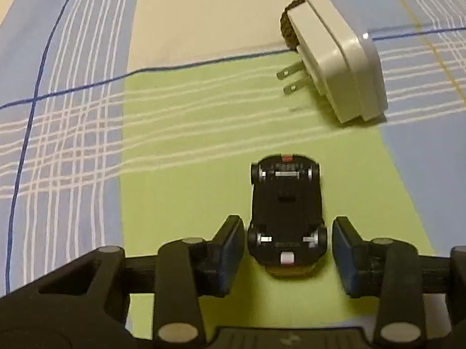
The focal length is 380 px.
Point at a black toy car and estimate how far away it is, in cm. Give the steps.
Location: (287, 238)
Opposite edges: (252, 214), (322, 214)
Size in the image = 322 - 252 = 70 px
True size: about 2.9 cm
Depth = focal length * true size / size in the image = 380 * 2.9 / 70 = 15.7 cm
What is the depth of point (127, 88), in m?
0.228
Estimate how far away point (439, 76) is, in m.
0.245
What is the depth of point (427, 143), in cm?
21.2
